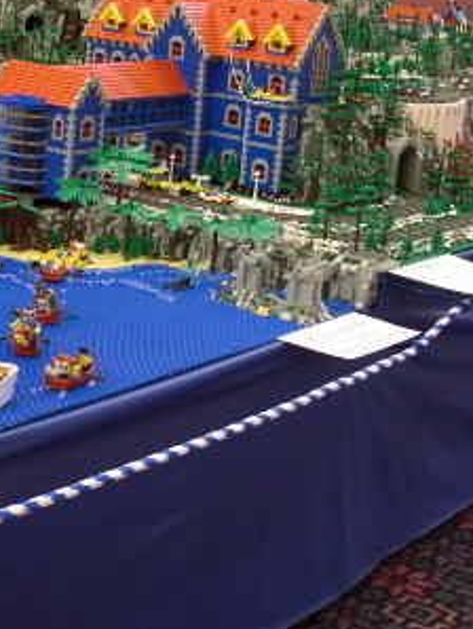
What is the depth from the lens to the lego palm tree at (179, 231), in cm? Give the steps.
Edges: (180, 204), (180, 260)
Real size parallel to the image plane ≈ 12.1 cm
Size in the image = 260 - 204 = 56 px
Focal length ≈ 1400 px
Depth = focal length × real size / size in the image = 1400 × 12.1 / 56 = 302.5 cm
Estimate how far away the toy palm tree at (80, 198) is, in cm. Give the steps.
Edges: (70, 177), (70, 239)
Real size parallel to the image plane ≈ 14.2 cm
Size in the image = 239 - 177 = 62 px
Depth = focal length × real size / size in the image = 1400 × 14.2 / 62 = 320.6 cm
